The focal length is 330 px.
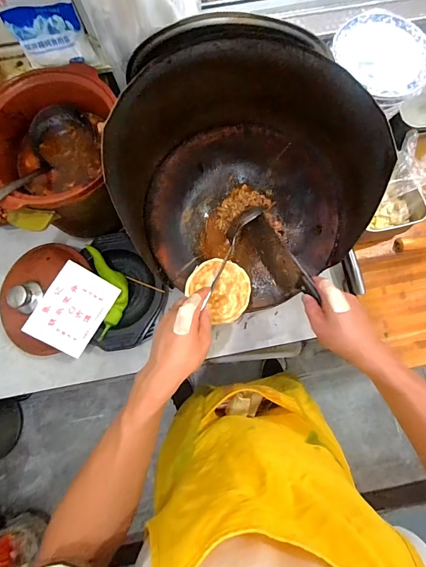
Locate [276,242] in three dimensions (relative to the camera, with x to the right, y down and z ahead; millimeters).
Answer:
(110, -74, 558)

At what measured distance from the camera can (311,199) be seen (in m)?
0.627

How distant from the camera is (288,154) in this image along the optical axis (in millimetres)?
636

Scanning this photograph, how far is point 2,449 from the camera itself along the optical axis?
1.588m

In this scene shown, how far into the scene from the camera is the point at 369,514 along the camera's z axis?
1.037 ft

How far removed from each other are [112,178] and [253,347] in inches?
17.13

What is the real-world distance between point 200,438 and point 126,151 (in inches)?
20.46

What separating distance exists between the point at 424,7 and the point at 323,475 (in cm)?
88.3

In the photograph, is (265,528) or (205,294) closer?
(265,528)

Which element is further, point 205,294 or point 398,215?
point 398,215

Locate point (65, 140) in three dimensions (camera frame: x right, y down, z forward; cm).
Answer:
(-27.4, -26.9, 60.3)

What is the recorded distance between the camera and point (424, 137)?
0.677m

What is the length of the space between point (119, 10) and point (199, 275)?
1.328 feet

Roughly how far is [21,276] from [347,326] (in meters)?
0.614

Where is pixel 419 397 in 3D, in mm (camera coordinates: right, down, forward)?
(252, 137, 396)

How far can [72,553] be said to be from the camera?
36.8 cm

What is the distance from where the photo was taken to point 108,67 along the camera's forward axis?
55.4 centimetres

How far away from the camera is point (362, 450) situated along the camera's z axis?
138.0 centimetres

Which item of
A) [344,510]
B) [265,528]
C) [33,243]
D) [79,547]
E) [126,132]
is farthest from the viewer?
[33,243]

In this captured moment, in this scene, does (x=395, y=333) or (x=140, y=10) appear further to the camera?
(x=395, y=333)

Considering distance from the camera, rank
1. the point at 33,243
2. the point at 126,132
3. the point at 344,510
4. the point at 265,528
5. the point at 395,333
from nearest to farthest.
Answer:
the point at 265,528 → the point at 344,510 → the point at 126,132 → the point at 395,333 → the point at 33,243

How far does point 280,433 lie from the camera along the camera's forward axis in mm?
540

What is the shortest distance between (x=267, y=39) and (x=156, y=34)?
164mm
